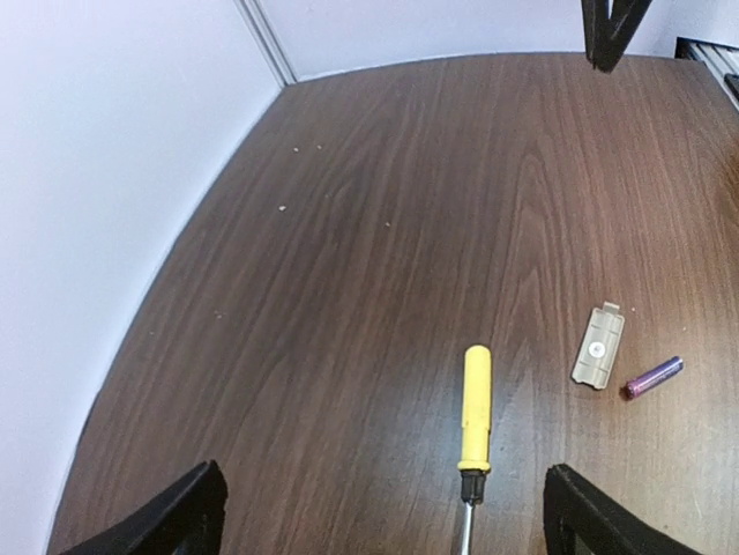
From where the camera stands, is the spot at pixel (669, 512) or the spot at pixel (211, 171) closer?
spot at pixel (669, 512)
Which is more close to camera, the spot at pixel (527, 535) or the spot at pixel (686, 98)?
spot at pixel (527, 535)
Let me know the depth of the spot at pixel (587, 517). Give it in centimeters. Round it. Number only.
7
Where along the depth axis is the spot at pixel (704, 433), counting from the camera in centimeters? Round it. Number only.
18
